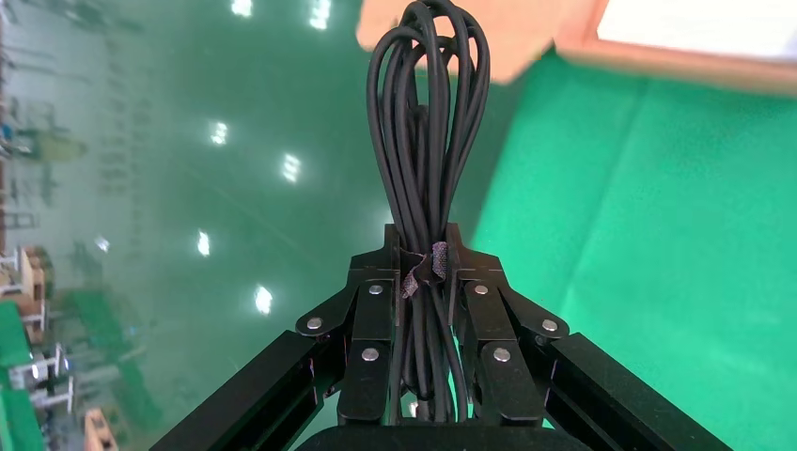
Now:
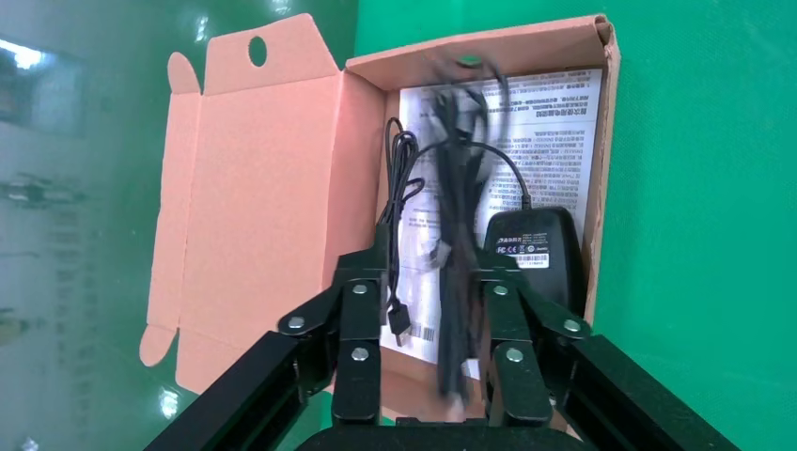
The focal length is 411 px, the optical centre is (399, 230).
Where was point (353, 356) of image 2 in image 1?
on the gripper
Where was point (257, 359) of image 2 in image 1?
on the gripper
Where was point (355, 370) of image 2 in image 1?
on the gripper
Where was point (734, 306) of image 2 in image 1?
out of view
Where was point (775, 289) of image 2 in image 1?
out of view
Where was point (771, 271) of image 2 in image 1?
out of view
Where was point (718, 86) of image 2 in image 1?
out of view
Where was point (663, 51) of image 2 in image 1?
out of view
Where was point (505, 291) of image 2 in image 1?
on the gripper
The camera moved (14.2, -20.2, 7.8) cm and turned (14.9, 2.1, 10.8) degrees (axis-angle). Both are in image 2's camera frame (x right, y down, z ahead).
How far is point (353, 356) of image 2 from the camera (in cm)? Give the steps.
Same point in image 1: it moves with the camera, so can't triangulate
Depth ≈ 9.3 cm
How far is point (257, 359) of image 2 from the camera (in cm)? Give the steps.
Same point in image 1: it moves with the camera, so can't triangulate
Depth ≈ 9.3 cm
